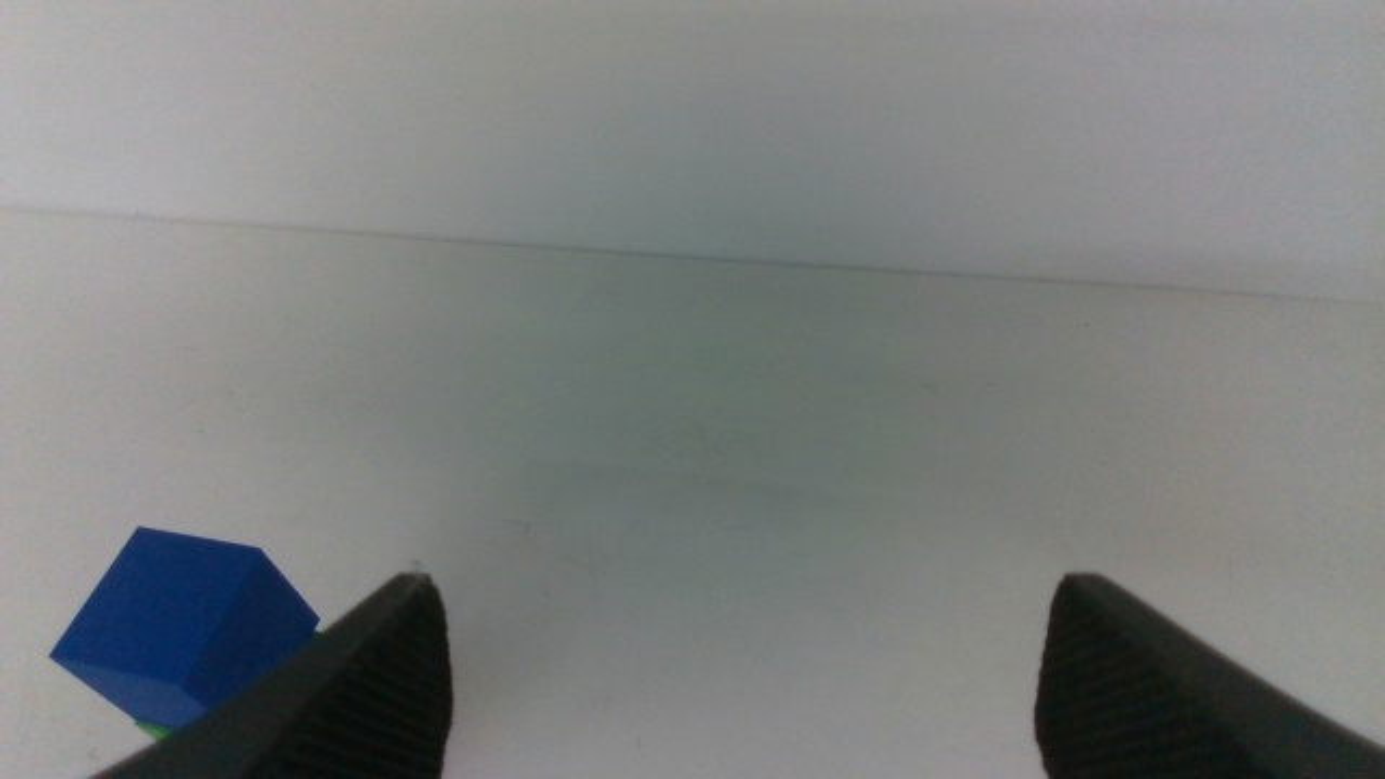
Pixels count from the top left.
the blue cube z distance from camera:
31.9 cm
